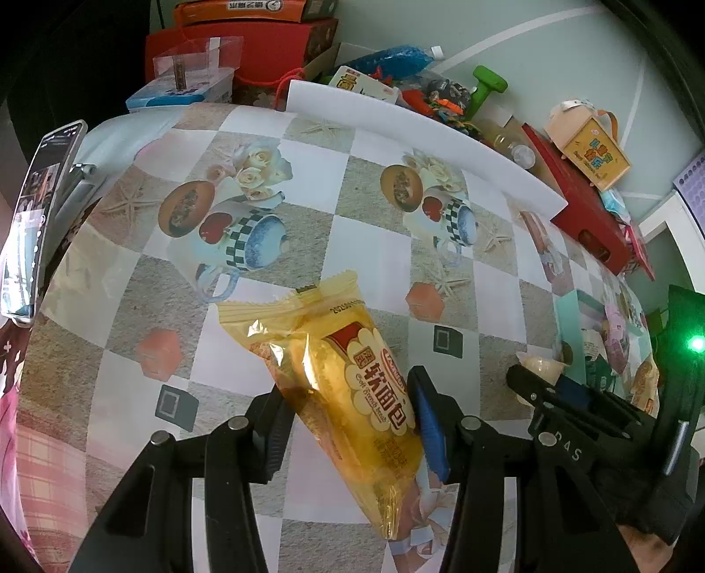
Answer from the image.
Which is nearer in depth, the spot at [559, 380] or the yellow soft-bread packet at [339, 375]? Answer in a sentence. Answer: Of the spot at [559, 380] and the yellow soft-bread packet at [339, 375], nearest the camera position is the yellow soft-bread packet at [339, 375].
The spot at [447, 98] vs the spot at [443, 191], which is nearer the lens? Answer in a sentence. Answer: Comparing the spot at [447, 98] with the spot at [443, 191], the nearer to the camera is the spot at [443, 191].
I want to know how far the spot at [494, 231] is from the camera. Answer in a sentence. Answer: The spot at [494, 231] appears at a camera distance of 23.3 cm.
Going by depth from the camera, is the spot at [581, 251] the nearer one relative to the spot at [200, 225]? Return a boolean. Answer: false
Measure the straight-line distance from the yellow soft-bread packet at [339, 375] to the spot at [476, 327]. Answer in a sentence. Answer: From the yellow soft-bread packet at [339, 375] to the spot at [476, 327] it is 14.3 cm.
